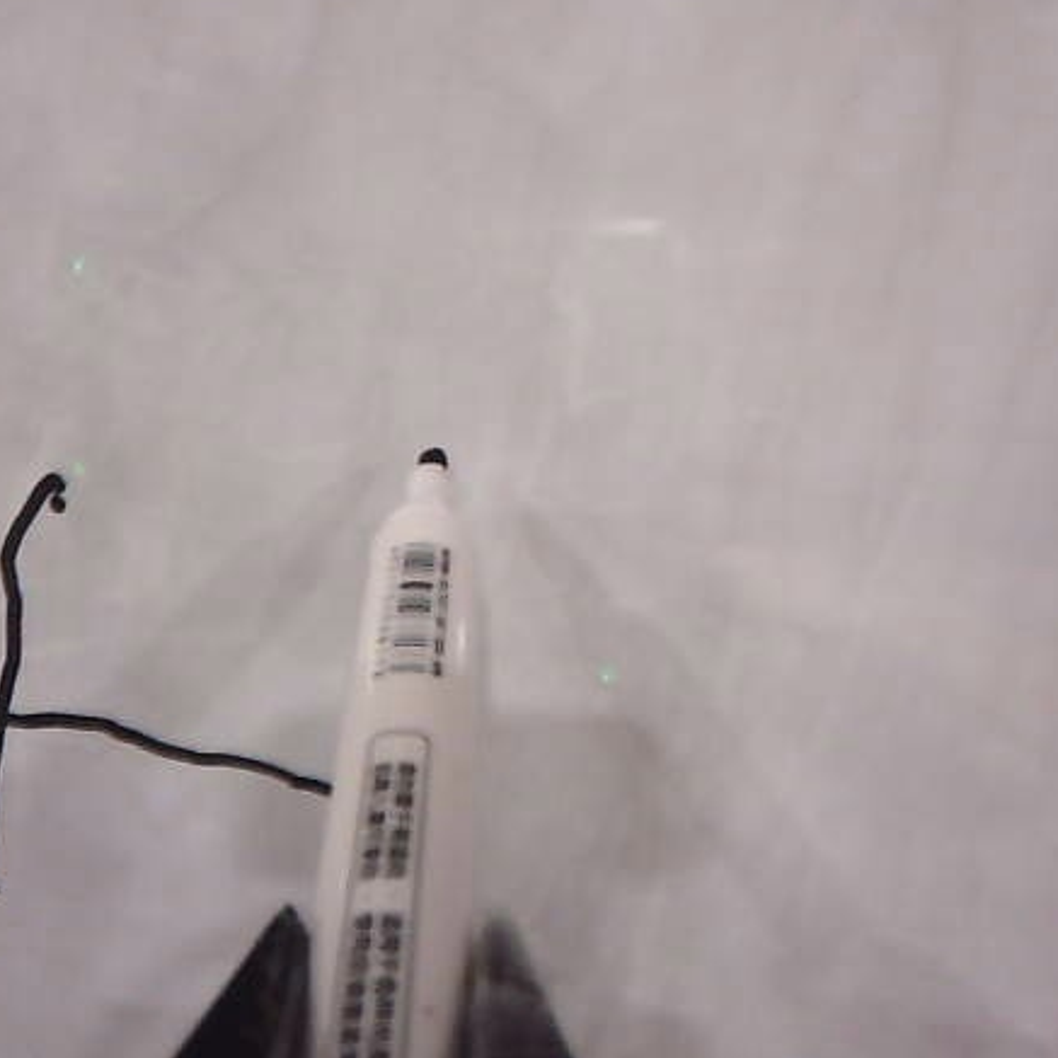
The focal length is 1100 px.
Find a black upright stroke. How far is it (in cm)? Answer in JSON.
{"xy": [1, 693], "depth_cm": 20.3}
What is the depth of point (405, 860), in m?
0.099
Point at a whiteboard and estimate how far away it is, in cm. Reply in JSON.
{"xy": [860, 424], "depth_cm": 17.8}
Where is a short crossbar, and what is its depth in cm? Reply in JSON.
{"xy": [161, 746], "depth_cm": 20.3}
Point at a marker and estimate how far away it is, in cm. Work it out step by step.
Location: (403, 788)
Edge pixels: (334, 772), (469, 781)
Size in pixels = sqrt((469 - 334)^2 + (781 - 772)^2) = 135 px
Actual size ≈ 1.3 cm
Depth = focal length * actual size / size in pixels = 1100 * 1.3 / 135 = 10.6 cm
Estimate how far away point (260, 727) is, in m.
0.200
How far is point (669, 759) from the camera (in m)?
0.193
